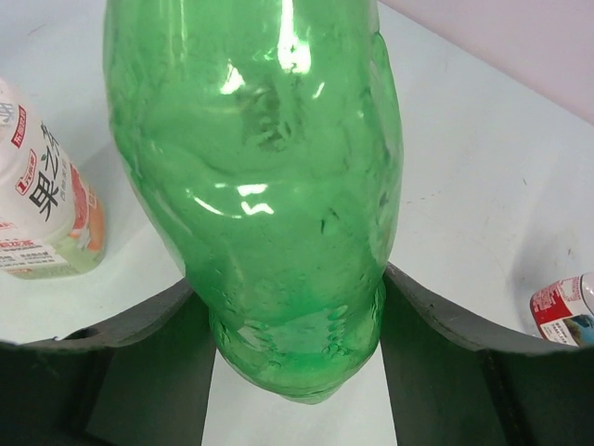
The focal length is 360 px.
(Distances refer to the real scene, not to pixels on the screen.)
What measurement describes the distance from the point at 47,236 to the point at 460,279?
0.380m

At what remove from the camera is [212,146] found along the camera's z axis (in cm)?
6.2

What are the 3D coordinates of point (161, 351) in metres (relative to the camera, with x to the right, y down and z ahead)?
(-0.032, 0.029, 0.082)

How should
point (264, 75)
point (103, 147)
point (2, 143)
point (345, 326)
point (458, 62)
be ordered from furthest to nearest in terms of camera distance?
point (458, 62), point (103, 147), point (2, 143), point (345, 326), point (264, 75)

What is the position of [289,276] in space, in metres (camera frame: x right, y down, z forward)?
(-0.002, 0.010, 0.074)

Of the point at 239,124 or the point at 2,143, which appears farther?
the point at 2,143

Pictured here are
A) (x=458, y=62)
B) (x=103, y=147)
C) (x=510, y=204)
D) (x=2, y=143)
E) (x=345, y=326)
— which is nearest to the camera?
(x=345, y=326)

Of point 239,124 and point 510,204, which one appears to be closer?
point 239,124

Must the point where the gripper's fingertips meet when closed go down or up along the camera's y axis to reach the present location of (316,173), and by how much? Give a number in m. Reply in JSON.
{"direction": "up", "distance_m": 0.026}

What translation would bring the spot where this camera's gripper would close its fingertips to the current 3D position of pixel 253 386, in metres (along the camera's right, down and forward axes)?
(-0.040, 0.123, 0.163)

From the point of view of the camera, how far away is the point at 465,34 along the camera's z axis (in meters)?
0.545

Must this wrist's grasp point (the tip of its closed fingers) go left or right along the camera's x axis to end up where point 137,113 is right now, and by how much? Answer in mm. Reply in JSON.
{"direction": "left", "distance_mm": 27}

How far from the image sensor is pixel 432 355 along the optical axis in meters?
0.080

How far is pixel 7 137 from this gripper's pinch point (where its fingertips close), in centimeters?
17.3

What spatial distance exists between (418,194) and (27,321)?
40.8cm

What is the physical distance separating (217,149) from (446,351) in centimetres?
5.9

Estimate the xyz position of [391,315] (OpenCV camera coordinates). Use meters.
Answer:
(0.029, 0.029, 0.117)

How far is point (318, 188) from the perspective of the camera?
0.066 m

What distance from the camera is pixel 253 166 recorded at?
0.063 metres

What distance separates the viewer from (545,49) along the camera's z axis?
50.3cm

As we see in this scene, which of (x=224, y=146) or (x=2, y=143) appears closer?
(x=224, y=146)

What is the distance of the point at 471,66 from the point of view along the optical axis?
1.774 ft

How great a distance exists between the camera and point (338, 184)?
6.7 cm

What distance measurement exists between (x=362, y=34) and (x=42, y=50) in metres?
0.511

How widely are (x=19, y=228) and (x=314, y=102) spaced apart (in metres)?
0.251

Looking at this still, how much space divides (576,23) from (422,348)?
1.895 ft

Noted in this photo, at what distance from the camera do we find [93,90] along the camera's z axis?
412 mm
